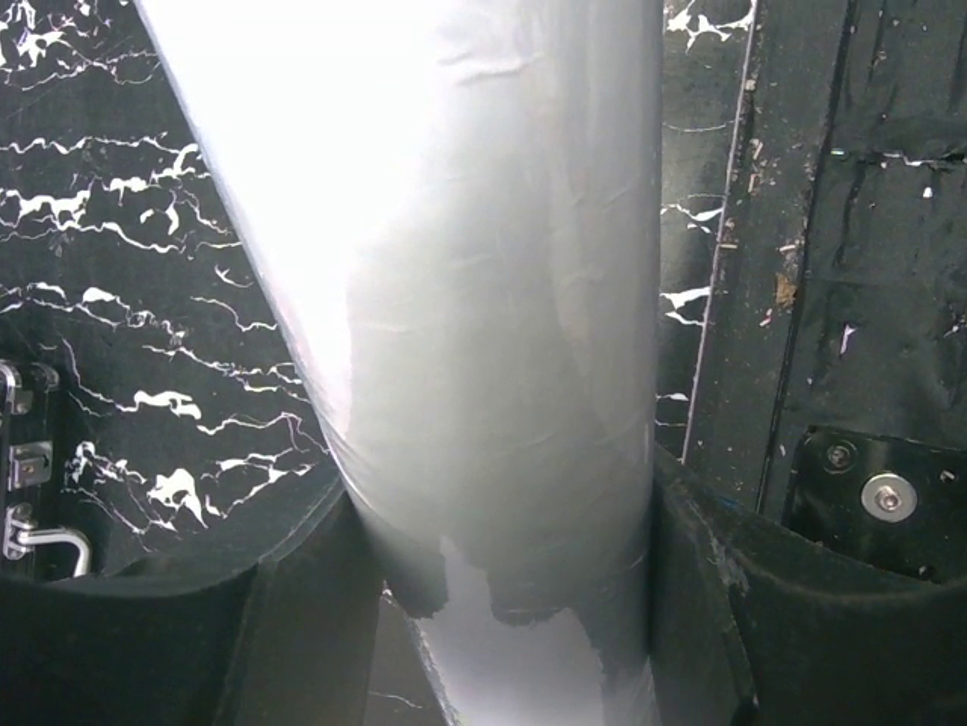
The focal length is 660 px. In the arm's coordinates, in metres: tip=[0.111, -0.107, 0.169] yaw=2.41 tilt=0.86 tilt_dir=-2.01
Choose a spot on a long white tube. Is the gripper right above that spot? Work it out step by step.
Long white tube: pixel (428, 129)
Where the gripper would land: (630, 387)
Gap right in the image ≈ 0.022 m (measured in the arm's xy plane; from this camera angle, the point appears left of the landing spot)
Gap up in the image ≈ 0.046 m
Image right, in the arm's axes = (cos(yaw), sin(yaw)) = (cos(2.41), sin(2.41)) = (-0.744, 0.668)
Image up, in the arm's axes = (-sin(yaw), cos(yaw)) = (-0.668, -0.744)
Move = gap right · image right + gap up · image up = 0.022 · (-0.744, 0.668) + 0.046 · (-0.668, -0.744) = (-0.047, -0.020) m
New position = tip + move = (0.111, -0.107) + (-0.047, -0.020) = (0.064, -0.127) m
Distance to move = √((-0.047)² + (-0.020)²) = 0.051 m
Lined up (within 0.02 m)? 0.051 ≥ 0.02, so no
